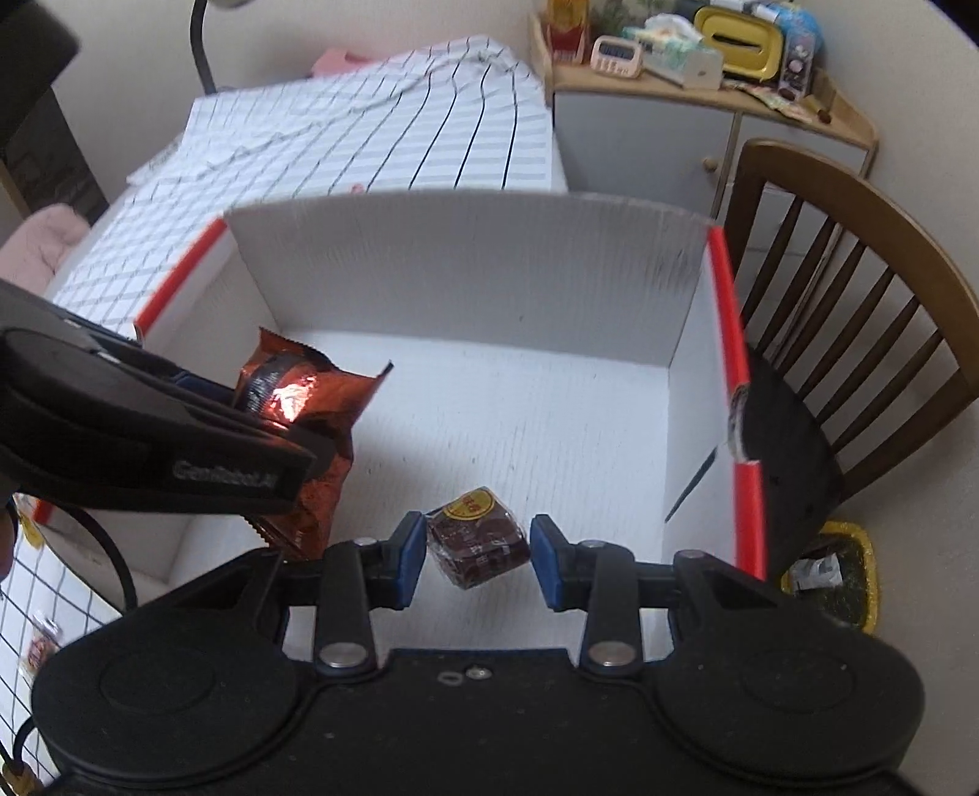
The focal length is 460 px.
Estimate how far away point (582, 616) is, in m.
0.200
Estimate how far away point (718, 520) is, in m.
0.135
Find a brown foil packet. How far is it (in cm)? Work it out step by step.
Pixel: (477, 540)
Opposite edges: (454, 501), (496, 575)
Size in pixels = sqrt((496 - 454)**2 + (575 - 501)**2) = 85 px
Actual size ~ 2.9 cm
Distance from the camera = focal length * actual size / size in pixels = 460 * 2.9 / 85 = 15.7 cm
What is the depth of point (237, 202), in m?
0.455
